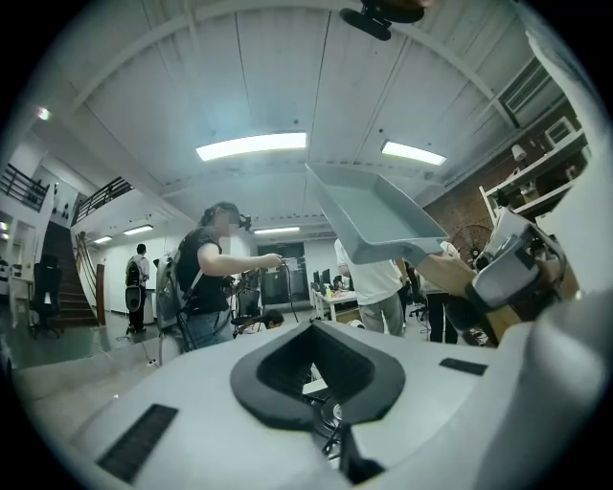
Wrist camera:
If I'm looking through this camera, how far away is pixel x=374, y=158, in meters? Somewhere near 2.010 m.
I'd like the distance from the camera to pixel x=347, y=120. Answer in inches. Close to 53.5 in.
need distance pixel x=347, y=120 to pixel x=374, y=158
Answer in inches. Just about 35.1 in.
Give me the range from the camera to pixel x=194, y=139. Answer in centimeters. About 123.5 cm from the camera.
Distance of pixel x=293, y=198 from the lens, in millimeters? Approximately 2993 mm.
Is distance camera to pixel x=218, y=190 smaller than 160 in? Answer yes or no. yes
